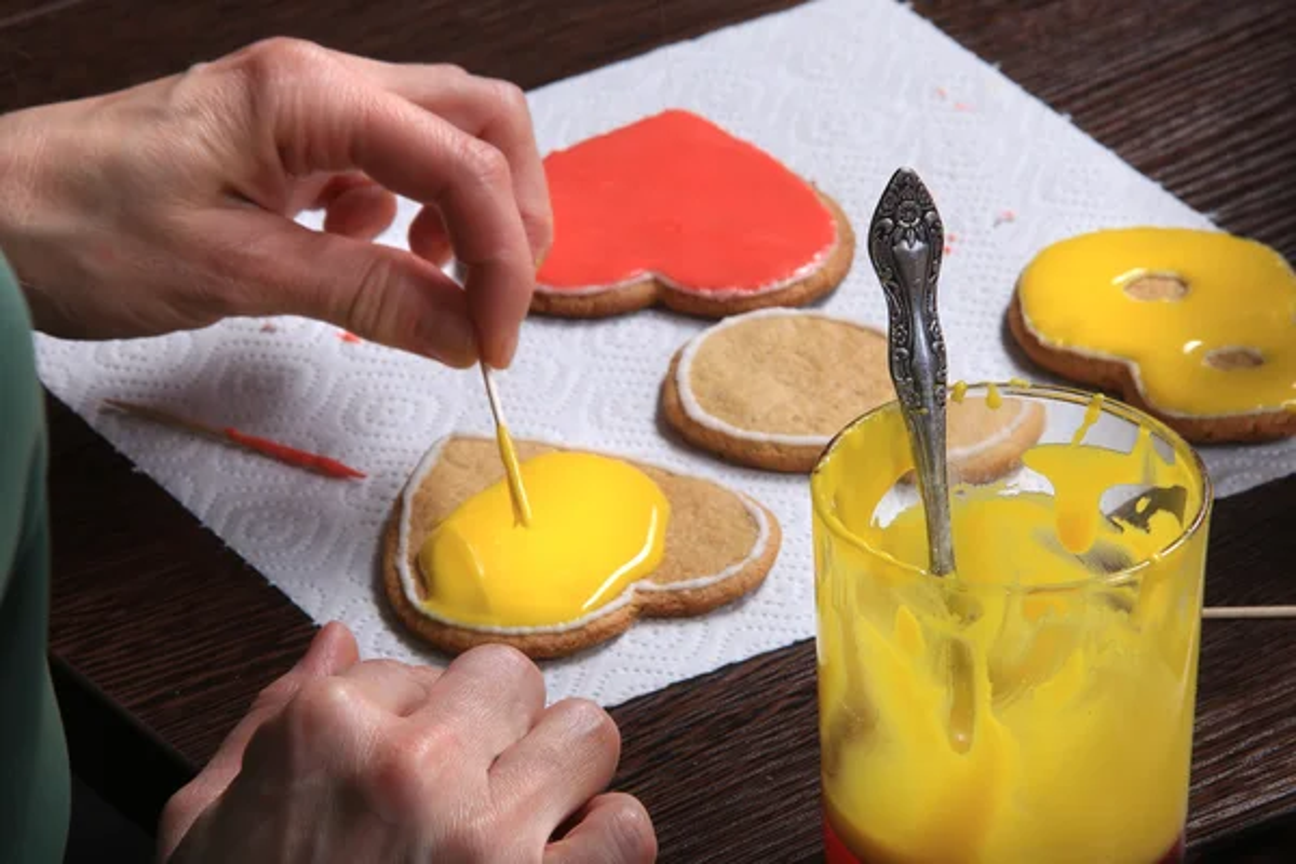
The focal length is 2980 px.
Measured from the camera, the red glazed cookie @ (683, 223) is 78.2 cm away.
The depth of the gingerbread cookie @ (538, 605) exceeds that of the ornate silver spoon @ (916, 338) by 10.8 cm.
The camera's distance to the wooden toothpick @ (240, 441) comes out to 73.2 cm.
